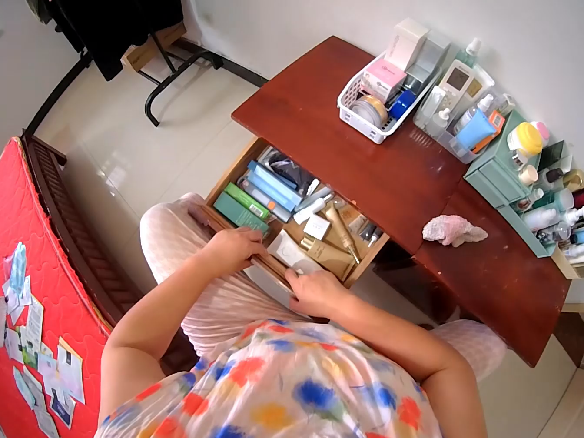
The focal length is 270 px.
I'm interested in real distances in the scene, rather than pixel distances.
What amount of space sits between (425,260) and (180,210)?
0.510 m

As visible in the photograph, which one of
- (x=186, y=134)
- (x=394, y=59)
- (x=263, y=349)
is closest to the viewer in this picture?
(x=263, y=349)

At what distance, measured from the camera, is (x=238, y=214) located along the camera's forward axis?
0.580m

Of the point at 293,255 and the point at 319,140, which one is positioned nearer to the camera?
the point at 319,140

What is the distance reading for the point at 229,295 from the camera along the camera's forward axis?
49.2cm

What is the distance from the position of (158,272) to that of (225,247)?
0.563 ft

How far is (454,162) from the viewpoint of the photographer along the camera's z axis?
58.7cm

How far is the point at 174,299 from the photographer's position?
1.249ft

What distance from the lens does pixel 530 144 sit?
1.057 feet

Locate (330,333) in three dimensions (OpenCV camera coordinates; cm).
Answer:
(6.3, 19.4, 42.0)

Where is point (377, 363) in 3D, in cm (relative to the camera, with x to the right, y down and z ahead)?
(11.0, 18.9, 30.1)

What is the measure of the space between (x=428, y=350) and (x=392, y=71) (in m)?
0.507

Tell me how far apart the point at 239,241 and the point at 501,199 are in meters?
0.528

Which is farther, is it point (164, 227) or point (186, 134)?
point (186, 134)

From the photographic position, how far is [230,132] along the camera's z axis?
109.3 centimetres

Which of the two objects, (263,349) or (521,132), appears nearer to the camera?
(263,349)

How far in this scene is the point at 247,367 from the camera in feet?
0.883

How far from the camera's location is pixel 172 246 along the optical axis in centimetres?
49.2

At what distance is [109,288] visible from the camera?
2.149 ft

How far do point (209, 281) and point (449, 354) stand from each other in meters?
0.418

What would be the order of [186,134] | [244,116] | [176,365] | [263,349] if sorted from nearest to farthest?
[263,349] < [244,116] < [176,365] < [186,134]

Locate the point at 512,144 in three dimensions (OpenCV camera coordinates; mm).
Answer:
(407, -149, 356)

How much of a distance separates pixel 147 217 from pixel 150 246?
66mm
